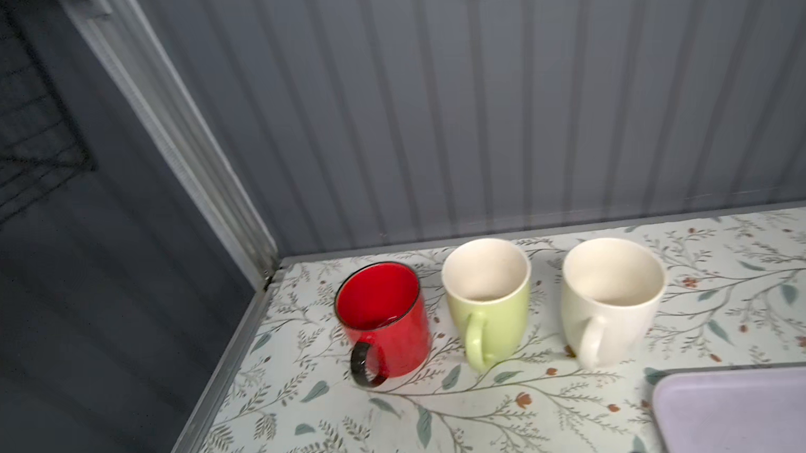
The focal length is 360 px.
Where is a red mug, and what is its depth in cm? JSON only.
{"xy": [391, 328], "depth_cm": 32.6}
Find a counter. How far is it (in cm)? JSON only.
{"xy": [483, 447], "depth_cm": 31.9}
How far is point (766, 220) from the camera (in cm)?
45.7
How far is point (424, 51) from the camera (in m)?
0.41
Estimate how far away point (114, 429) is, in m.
0.36
